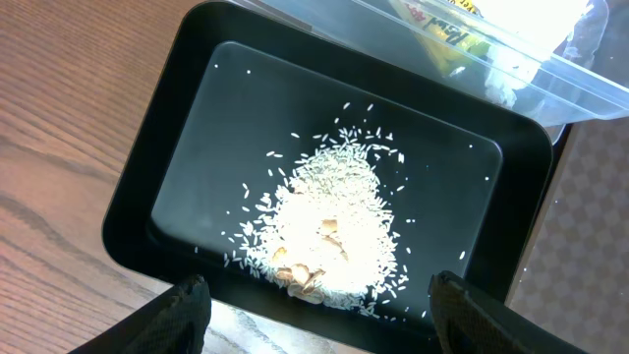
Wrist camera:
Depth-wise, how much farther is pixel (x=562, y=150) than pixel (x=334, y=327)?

Roughly 3.6 cm

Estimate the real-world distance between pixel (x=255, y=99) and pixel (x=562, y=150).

Roughly 25.3 cm

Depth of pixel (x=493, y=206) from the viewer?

Roughly 25.2 cm

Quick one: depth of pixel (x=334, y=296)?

Roughly 24.4 cm

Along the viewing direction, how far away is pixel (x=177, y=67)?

Roughly 21.6 cm

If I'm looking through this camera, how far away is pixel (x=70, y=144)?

Roughly 24.1 cm

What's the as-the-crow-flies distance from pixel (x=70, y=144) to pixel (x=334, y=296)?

Roughly 23.3 cm

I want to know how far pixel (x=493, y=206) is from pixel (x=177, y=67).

Roughly 25.8 cm

